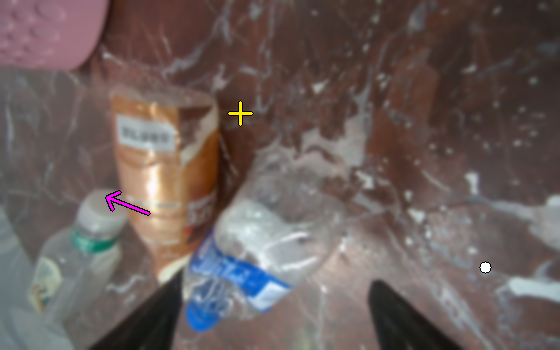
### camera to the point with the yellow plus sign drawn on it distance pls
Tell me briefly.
140 millimetres from the camera.

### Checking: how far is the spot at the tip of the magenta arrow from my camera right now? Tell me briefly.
That's 201 millimetres.

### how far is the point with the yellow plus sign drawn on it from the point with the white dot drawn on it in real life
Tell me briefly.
Just about 162 millimetres.

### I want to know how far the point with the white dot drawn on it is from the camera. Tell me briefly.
Maybe 101 millimetres.

